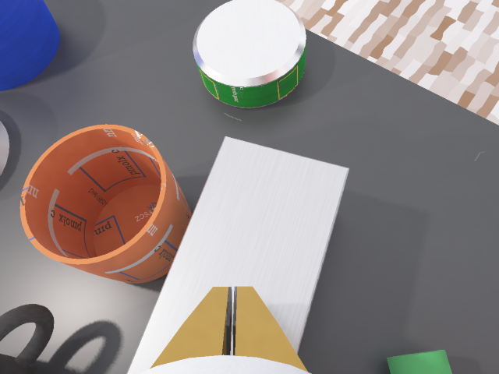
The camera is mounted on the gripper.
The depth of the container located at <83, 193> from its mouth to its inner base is 7.4 cm.
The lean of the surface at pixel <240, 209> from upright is 90°.
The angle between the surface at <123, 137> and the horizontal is 90°.
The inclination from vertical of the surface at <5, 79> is 6°.
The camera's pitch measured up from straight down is 24°.
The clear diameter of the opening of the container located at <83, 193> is 7.6 cm.
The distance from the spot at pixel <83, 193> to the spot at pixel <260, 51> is 15.8 cm.
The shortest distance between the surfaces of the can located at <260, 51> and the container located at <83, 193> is 7.6 cm.
